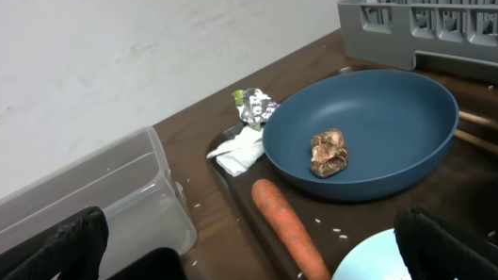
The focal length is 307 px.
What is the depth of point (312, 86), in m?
0.41
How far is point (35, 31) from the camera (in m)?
0.48
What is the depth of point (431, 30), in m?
0.41
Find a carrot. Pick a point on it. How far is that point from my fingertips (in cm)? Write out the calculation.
Where the fingertips would meet: at (249, 221), depth ≈ 9.5 cm
Carrot: at (288, 226), depth ≈ 27.1 cm
Forward = object depth − fingertip depth = 27.1 − 9.5 = 17.6 cm
Right of the fingertips ≈ 3.3 cm
Down from the fingertips ≈ 6.7 cm
Total distance = √(forward² + right² + down²) = √(17.6² + 3.3² + 6.7²) = 19.1 cm
